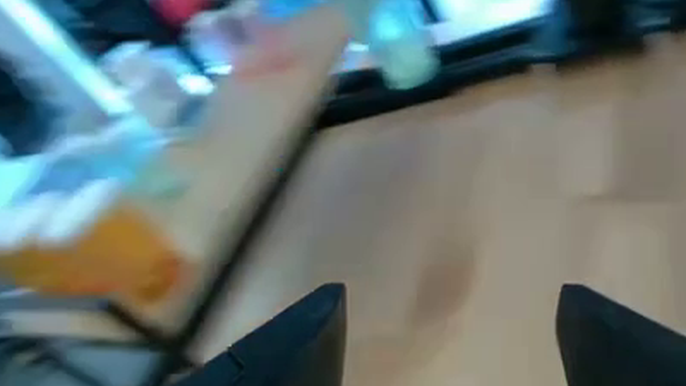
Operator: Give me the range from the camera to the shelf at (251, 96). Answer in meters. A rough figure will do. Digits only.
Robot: 0.51
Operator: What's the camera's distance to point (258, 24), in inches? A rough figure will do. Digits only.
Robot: 20
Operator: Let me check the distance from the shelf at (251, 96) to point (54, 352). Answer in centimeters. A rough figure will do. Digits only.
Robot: 27
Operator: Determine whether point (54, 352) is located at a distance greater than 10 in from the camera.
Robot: yes
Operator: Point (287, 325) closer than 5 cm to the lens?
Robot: no
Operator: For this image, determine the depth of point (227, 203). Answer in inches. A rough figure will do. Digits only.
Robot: 15
